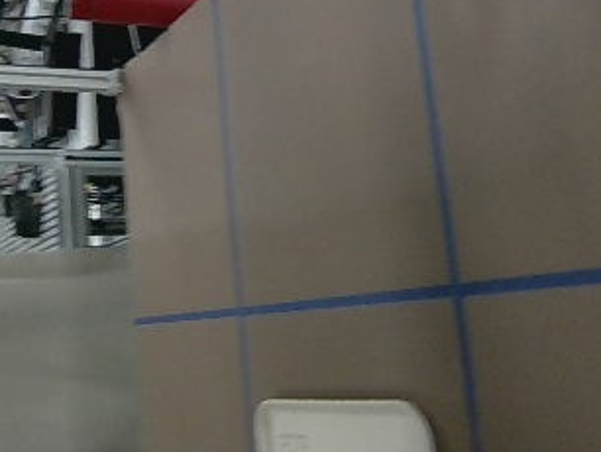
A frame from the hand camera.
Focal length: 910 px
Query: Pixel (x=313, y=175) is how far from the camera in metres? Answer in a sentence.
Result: The depth at pixel (x=313, y=175) is 0.90 m.
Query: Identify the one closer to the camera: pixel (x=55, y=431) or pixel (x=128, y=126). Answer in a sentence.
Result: From the camera's viewpoint, the closer of pixel (x=55, y=431) and pixel (x=128, y=126) is pixel (x=128, y=126).
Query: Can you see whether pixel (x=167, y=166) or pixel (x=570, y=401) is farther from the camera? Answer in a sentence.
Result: Ranking pixel (x=167, y=166) and pixel (x=570, y=401) by depth, the farther comes out as pixel (x=167, y=166).
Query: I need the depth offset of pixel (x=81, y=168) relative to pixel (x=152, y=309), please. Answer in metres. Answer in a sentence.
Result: Relative to the camera, pixel (x=81, y=168) is deeper than pixel (x=152, y=309) by 0.68 m.
